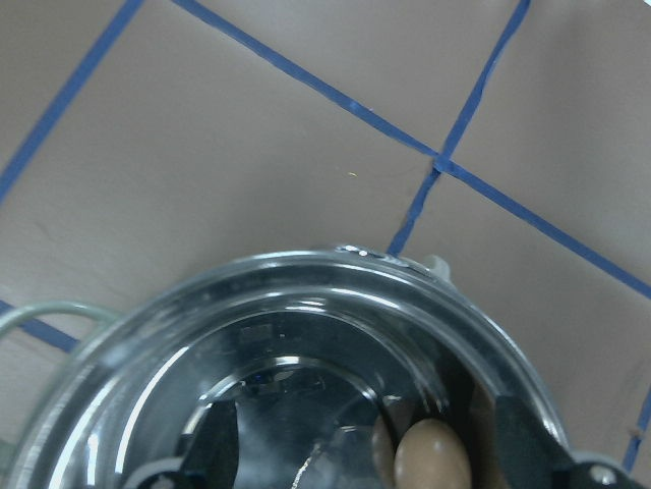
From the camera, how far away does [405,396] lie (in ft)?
0.957

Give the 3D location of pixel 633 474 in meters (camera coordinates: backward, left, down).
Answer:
(-0.367, -0.238, 0.181)

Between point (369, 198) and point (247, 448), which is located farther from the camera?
point (369, 198)

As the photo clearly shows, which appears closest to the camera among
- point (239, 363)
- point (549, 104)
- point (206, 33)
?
point (239, 363)

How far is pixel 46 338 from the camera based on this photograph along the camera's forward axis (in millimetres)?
310

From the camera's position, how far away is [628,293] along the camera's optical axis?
0.383 m

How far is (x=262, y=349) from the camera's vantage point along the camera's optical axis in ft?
0.925

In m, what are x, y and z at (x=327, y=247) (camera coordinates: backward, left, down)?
(-0.347, 0.002, 0.003)

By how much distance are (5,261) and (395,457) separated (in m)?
0.281

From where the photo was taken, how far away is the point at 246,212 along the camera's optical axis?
0.340 metres

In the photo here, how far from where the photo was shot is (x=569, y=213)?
0.382m

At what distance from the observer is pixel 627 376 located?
376 mm

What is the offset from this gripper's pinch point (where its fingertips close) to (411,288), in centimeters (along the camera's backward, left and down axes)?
(-6.8, -2.8, -3.7)

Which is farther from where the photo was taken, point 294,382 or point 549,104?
point 549,104

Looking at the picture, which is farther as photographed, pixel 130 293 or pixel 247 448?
pixel 130 293

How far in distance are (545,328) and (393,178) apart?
16.8 cm

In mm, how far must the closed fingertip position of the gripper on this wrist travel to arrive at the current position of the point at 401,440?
137

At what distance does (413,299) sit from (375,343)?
63mm

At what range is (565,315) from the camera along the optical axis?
373 mm

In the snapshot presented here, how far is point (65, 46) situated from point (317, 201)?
0.209 m

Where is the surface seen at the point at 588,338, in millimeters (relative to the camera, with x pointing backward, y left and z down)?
(-374, -206, 76)

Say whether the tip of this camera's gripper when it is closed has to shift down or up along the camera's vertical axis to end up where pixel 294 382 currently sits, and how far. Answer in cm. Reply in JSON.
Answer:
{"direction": "down", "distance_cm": 2.7}

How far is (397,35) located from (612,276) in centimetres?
26.2

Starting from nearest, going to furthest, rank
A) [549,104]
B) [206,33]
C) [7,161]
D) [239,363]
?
[239,363], [7,161], [206,33], [549,104]

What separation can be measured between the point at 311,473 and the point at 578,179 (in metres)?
0.305

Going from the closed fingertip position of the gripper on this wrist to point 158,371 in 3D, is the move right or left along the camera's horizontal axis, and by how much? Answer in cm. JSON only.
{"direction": "left", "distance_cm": 10.4}

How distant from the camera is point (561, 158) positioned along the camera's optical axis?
38.6 cm
